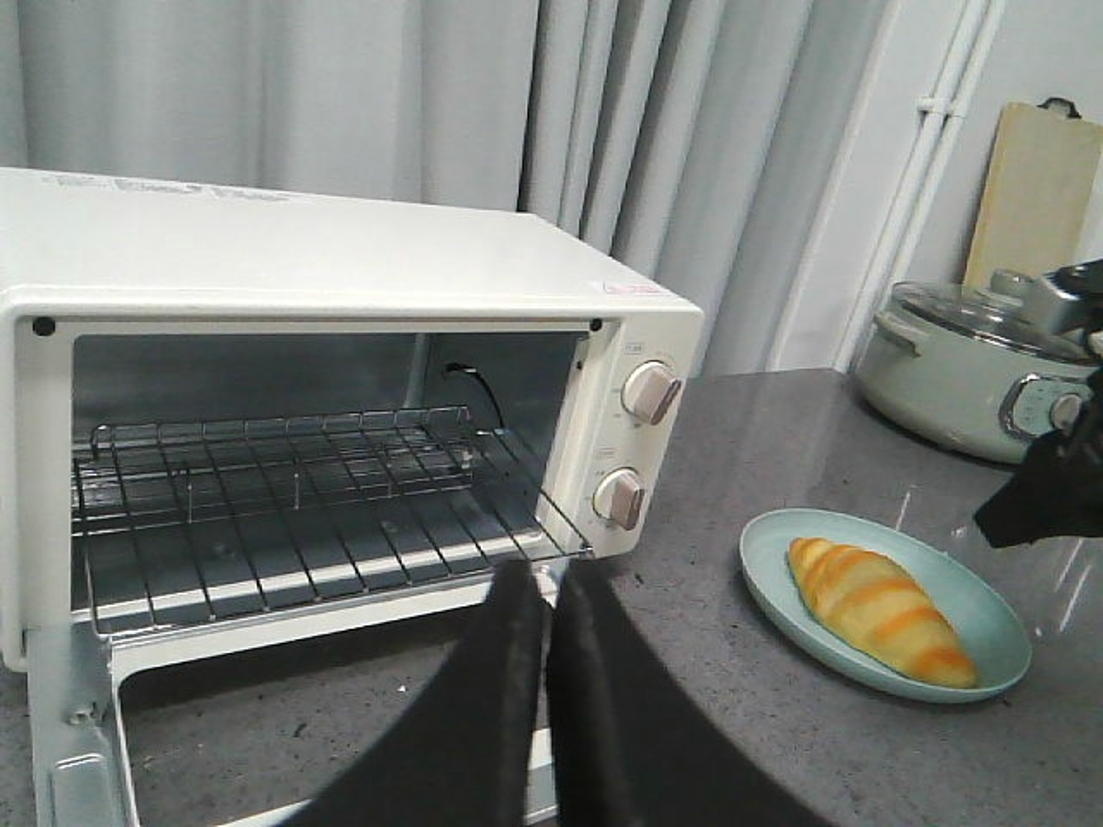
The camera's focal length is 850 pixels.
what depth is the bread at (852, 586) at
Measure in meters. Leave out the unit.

0.578

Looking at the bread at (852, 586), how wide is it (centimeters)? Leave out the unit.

6.0

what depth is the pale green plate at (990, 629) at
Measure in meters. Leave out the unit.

0.620

